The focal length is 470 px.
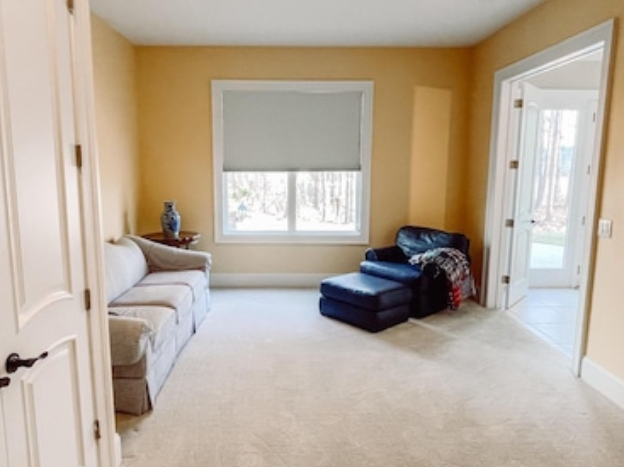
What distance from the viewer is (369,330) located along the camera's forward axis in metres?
4.13

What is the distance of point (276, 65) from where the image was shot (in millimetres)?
5170

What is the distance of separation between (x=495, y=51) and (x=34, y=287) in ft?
15.1

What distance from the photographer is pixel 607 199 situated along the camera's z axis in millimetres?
3077

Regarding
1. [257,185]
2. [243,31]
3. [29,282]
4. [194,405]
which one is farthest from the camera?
[257,185]

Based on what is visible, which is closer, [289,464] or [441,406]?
[289,464]

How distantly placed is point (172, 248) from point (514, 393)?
313cm

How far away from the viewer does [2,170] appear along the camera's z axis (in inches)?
51.4

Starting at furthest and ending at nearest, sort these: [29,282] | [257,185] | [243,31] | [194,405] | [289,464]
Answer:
[257,185] → [243,31] → [194,405] → [289,464] → [29,282]

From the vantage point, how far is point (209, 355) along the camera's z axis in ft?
11.6

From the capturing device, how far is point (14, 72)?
138 centimetres

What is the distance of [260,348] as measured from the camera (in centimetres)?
369

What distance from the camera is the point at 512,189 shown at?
4.68 m

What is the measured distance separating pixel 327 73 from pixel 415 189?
1660mm

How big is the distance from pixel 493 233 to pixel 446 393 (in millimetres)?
2185

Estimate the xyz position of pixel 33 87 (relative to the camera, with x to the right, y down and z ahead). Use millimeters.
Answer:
(-914, -478, 1486)

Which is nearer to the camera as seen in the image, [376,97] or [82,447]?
[82,447]

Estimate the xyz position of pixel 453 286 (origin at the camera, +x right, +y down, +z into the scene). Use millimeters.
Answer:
(1331, 502, 4500)

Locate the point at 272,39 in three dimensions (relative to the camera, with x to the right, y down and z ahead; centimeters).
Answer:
(-42, -203, 487)

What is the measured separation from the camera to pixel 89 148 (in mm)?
1879

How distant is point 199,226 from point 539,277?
4.07 meters

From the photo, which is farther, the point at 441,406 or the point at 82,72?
the point at 441,406

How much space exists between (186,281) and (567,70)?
460cm
